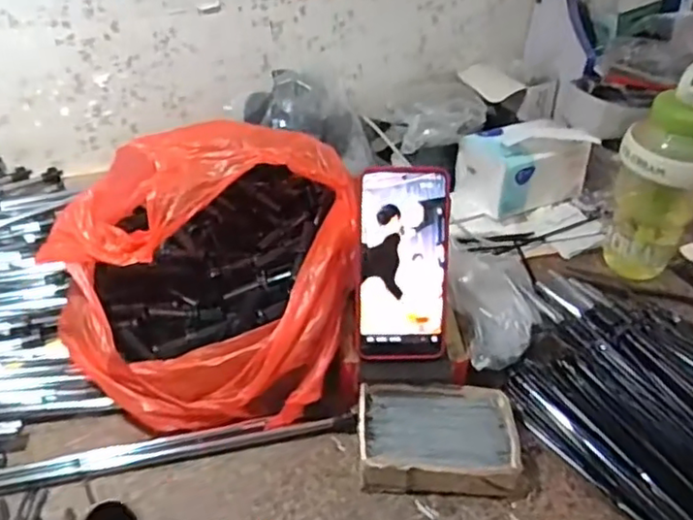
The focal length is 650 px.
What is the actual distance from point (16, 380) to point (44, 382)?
2.4cm

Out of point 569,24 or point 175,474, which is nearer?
point 175,474

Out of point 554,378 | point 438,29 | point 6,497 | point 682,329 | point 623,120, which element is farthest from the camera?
point 438,29

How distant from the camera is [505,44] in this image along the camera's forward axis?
0.96m

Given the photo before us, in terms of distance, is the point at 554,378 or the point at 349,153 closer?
the point at 554,378

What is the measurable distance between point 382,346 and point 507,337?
0.404 ft

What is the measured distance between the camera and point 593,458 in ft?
1.80

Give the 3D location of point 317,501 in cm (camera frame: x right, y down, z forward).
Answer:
(-2.3, 19.4, 52.1)

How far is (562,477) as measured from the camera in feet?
1.81

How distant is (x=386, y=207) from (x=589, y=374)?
0.24m

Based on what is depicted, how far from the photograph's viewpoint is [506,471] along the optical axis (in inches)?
20.18

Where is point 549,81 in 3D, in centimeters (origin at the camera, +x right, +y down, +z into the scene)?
(29.2, -25.6, 93.0)

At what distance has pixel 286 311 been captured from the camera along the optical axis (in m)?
0.54

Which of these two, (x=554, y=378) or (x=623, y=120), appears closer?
(x=554, y=378)

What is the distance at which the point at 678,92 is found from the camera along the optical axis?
649 mm

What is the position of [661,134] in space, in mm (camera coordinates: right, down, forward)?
(331, -132, 679)

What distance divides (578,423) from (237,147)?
0.39 m

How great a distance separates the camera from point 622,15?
36.48 inches

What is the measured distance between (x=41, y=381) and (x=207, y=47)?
43.9 cm

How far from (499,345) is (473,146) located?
30.7cm

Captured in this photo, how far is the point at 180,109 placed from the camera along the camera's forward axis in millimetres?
814

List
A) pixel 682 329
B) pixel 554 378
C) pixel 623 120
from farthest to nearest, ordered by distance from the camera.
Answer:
pixel 623 120 > pixel 682 329 > pixel 554 378

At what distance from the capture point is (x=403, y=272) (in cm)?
55.4
